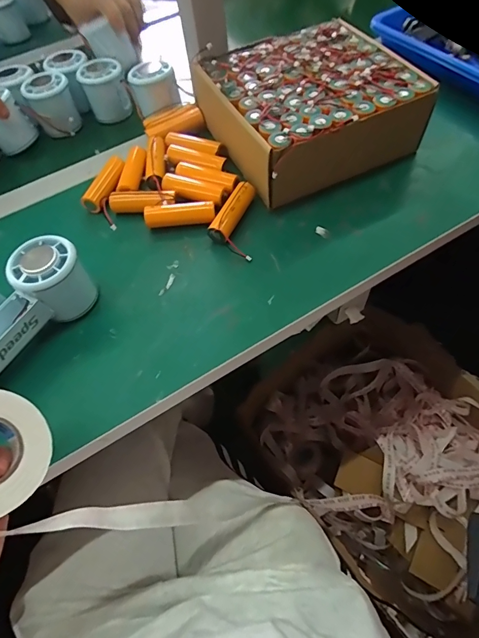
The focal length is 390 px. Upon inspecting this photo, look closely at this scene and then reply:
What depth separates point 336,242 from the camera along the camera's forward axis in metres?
0.384

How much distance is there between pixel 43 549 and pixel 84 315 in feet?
0.870

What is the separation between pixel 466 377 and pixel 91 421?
662 millimetres

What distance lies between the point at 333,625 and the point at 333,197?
404 mm

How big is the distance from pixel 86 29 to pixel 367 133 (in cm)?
39.9

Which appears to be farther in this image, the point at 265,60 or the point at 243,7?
the point at 243,7

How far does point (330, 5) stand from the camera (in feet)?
3.316

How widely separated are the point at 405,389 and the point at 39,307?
2.303 ft

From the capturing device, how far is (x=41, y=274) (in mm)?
316

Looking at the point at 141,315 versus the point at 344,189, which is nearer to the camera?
the point at 141,315

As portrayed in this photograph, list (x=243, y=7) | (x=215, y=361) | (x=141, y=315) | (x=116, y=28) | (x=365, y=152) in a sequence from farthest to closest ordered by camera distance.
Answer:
1. (x=243, y=7)
2. (x=116, y=28)
3. (x=365, y=152)
4. (x=141, y=315)
5. (x=215, y=361)

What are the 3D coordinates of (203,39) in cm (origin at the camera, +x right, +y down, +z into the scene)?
(-3.9, -29.8, 41.6)

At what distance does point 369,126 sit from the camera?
37.5 centimetres

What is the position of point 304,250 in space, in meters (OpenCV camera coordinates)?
(0.064, -0.067, 0.384)

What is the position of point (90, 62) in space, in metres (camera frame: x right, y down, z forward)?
(-0.196, -0.337, 0.513)

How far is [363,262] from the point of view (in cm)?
36.5

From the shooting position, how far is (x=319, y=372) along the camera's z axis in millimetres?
879

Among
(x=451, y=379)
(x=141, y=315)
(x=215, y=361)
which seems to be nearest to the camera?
(x=215, y=361)

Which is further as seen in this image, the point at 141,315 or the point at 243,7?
the point at 243,7

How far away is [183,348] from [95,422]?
91 millimetres

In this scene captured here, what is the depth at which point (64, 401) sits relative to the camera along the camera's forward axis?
0.324 metres

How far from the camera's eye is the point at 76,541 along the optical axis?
0.400m

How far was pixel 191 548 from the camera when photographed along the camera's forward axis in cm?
42.1
